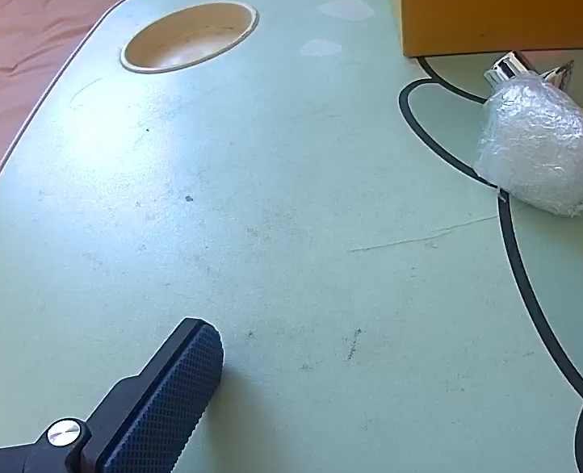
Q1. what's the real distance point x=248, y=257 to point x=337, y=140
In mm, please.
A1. 55

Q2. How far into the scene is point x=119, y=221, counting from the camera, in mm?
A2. 167

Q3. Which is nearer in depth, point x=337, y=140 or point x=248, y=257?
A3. point x=248, y=257

